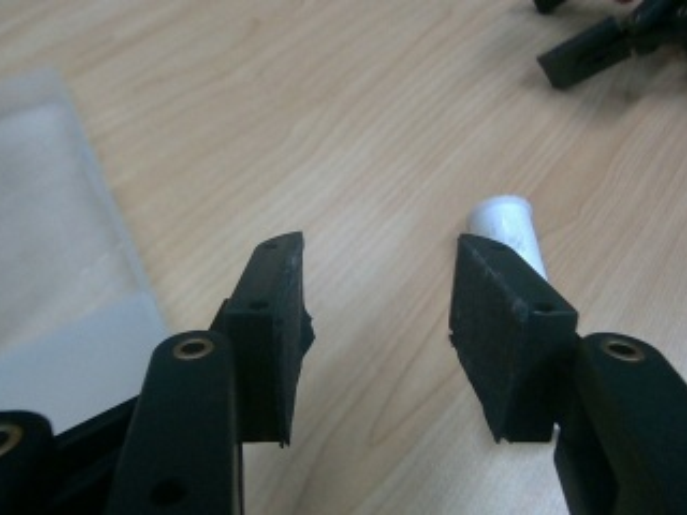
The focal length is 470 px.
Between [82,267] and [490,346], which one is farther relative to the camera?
[82,267]

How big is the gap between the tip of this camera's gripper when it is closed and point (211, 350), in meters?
0.051

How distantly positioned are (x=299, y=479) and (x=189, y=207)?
0.424ft

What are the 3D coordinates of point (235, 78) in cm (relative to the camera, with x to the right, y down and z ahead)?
(-6.4, -10.5, 27.2)

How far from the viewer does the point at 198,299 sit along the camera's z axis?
18.9cm

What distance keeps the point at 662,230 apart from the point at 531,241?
0.080 metres

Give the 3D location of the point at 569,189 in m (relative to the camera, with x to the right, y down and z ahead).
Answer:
(0.108, -0.032, 0.223)

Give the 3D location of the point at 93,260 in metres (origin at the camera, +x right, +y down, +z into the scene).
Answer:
(-0.108, 0.001, 0.199)

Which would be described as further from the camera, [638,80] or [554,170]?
[638,80]

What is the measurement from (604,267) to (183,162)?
0.201 metres

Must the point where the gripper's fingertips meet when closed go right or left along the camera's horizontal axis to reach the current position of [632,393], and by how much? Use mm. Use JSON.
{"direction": "right", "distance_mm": 30}

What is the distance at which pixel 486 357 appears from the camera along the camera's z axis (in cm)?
8.8

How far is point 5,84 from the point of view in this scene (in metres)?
0.269

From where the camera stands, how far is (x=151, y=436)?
2.16 inches

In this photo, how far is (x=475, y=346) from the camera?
0.094 meters

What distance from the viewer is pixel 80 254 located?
201mm

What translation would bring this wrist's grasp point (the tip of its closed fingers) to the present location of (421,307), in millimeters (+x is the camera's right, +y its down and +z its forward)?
(23, 13, 74)

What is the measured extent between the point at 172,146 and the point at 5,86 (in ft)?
0.396

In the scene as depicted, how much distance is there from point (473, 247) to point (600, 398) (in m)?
0.041

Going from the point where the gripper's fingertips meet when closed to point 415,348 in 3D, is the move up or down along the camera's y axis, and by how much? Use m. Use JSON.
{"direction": "down", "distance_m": 0.027}

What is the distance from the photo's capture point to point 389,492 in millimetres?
150

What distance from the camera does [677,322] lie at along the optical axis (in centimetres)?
18.4

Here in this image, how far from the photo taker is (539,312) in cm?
7.4

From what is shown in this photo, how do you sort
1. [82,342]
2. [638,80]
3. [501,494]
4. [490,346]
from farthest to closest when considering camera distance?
[638,80] → [82,342] → [501,494] → [490,346]

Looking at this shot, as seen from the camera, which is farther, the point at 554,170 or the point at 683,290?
the point at 554,170

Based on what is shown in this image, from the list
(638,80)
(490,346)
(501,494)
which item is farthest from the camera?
(638,80)

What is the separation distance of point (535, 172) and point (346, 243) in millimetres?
103
